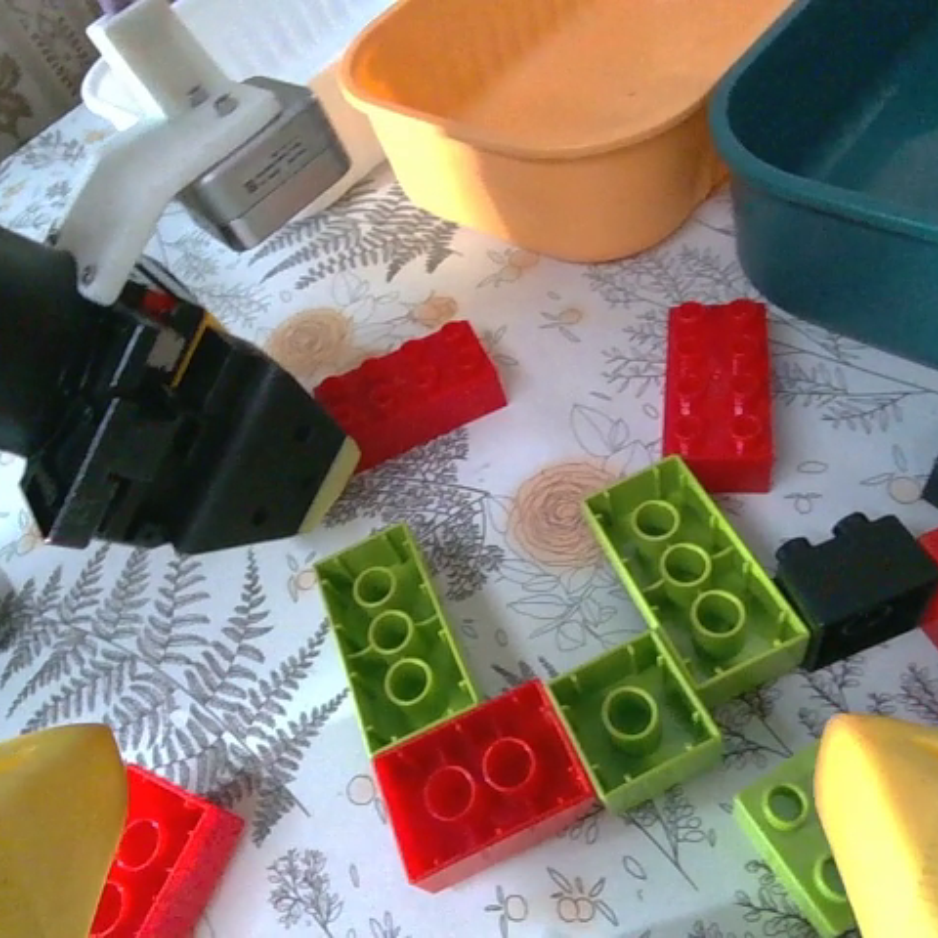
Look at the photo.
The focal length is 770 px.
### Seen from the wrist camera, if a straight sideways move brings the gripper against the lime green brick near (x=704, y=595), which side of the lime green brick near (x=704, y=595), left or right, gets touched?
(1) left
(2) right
(1) left

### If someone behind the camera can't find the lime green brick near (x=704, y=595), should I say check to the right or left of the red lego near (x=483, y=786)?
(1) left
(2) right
(2) right

